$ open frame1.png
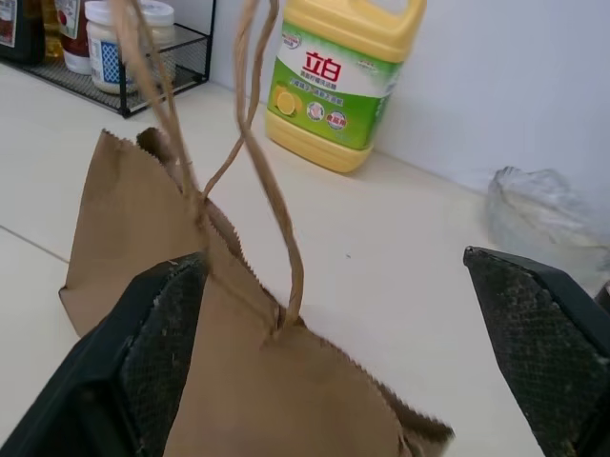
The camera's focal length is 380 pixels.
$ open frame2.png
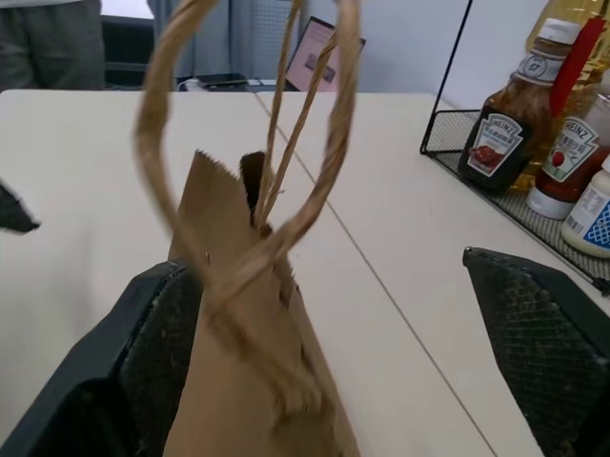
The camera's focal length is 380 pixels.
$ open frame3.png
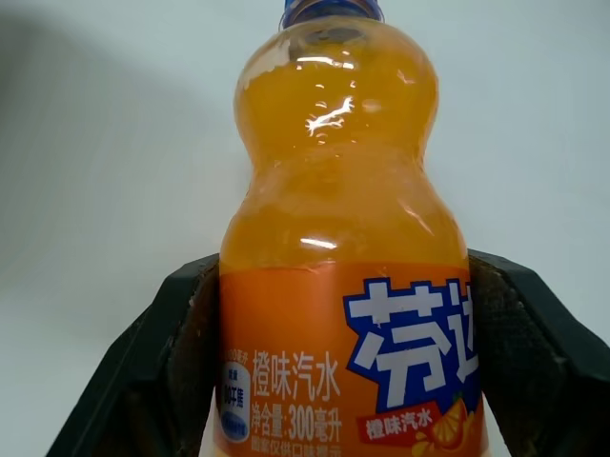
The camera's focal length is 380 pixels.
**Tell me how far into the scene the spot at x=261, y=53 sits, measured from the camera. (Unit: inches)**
3.7 in

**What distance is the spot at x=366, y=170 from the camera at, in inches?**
3.1 in

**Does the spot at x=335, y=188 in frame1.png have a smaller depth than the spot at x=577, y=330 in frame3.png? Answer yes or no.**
no

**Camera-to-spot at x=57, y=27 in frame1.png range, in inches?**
19.2 in

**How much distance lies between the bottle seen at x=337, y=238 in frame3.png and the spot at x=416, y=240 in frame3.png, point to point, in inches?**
0.6 in

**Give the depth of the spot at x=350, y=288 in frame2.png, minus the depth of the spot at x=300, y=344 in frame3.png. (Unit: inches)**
9.7 in

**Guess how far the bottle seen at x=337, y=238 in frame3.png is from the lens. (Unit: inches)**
2.8 in

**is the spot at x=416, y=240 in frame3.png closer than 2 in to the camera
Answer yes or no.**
no

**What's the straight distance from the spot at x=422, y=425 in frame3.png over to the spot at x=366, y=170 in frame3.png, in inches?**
1.9 in

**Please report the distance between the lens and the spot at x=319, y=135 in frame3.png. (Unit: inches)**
3.3 in

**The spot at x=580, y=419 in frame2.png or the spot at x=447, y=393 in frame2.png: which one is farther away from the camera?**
the spot at x=447, y=393 in frame2.png

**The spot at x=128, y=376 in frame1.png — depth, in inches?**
2.3 in

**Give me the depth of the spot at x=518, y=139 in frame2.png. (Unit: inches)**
16.7 in

